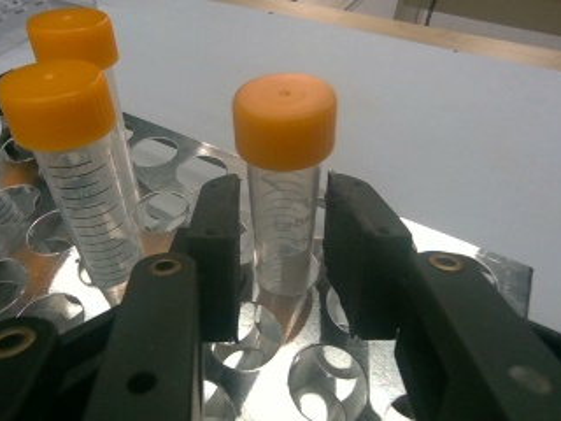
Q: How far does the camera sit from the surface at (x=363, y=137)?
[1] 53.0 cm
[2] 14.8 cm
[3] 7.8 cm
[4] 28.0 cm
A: 4
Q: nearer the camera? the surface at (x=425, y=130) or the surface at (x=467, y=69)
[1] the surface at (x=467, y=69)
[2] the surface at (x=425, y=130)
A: 2
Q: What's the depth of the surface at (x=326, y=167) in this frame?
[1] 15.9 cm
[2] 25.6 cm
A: 2
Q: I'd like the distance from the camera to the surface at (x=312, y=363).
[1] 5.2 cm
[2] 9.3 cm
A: 2
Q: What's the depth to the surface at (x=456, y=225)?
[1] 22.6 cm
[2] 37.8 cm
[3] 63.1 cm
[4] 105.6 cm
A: 1
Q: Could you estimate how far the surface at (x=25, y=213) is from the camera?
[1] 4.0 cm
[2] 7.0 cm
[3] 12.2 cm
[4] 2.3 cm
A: 3
